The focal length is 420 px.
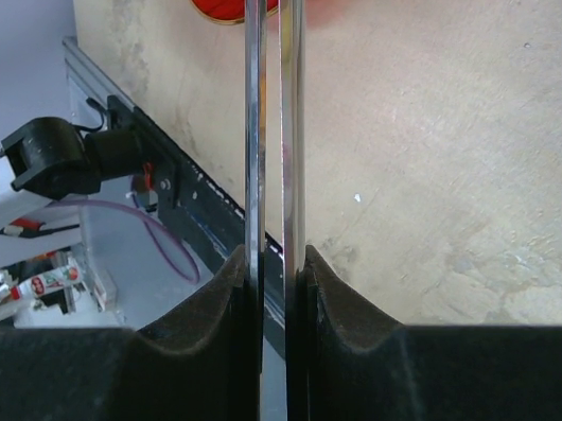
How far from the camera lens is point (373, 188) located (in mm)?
281

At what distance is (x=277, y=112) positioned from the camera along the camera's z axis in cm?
33.2

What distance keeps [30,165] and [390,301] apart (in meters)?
0.400

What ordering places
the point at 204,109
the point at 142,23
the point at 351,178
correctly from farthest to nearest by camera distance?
1. the point at 142,23
2. the point at 204,109
3. the point at 351,178

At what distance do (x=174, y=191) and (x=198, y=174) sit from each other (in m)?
0.059

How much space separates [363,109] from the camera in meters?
0.269

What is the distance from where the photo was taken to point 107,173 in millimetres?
509

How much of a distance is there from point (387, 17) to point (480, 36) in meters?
0.057

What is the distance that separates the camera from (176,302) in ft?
2.048

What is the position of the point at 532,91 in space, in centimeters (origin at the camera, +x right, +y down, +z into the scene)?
(11.7, -5.5, 19.2)

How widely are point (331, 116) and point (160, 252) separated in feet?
1.303

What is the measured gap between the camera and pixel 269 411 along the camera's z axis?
48.8cm

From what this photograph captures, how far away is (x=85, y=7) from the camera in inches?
23.26

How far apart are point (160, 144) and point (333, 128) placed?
28.2 centimetres

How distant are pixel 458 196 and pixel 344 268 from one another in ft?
0.388

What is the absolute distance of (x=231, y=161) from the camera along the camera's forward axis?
40.9cm

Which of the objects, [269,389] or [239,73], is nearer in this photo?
[239,73]

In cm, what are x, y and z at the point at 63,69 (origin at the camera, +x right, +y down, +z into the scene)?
(-38.2, -24.7, 71.9)

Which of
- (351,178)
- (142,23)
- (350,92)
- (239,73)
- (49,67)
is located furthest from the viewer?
(49,67)

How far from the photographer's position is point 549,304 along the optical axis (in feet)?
0.700

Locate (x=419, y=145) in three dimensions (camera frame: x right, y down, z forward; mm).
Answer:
(82, -38, 246)

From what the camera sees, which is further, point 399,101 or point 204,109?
point 204,109

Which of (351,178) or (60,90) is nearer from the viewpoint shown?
(351,178)
